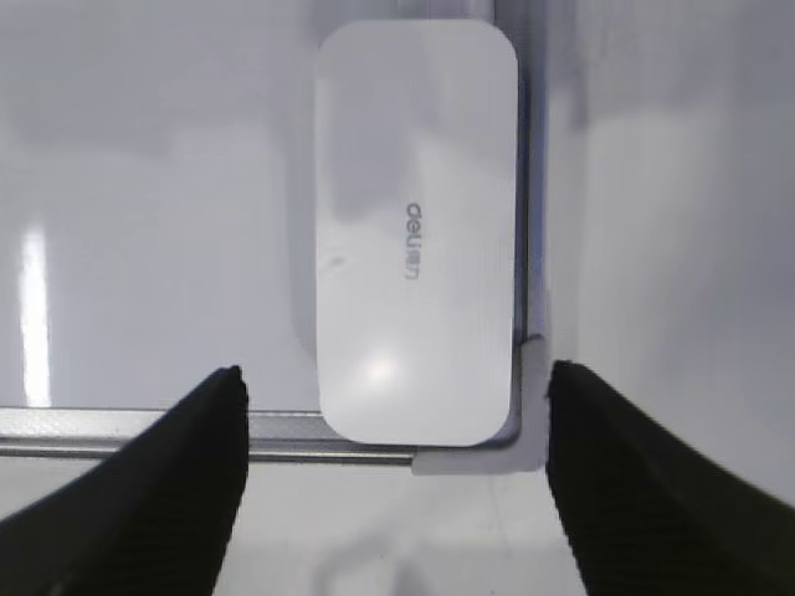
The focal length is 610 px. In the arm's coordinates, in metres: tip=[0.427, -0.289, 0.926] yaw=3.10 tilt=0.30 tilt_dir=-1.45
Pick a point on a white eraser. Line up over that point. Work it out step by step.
White eraser: at (417, 230)
Where the gripper would land: (401, 323)
Offset right in the picture ≈ 0.006 m
Offset up in the picture ≈ 0.030 m
Picture right, in the arm's axes = (cos(yaw), sin(yaw)) = (cos(3.10), sin(3.10)) = (-0.999, 0.042)
Picture up, in the arm's axes = (-sin(yaw), cos(yaw)) = (-0.042, -0.999)
Move = offset right × picture right + offset up × picture up = 0.006 × (-0.999, 0.042) + 0.030 × (-0.042, -0.999) = (-0.007, -0.030) m
New position = tip + move = (0.427, -0.289) + (-0.007, -0.030) = (0.420, -0.319) m
Length of the move = √((-0.007)² + (-0.030)²) = 0.031 m
Lined up before the move (within 0.02 m)? 0.031 ≥ 0.02, so no
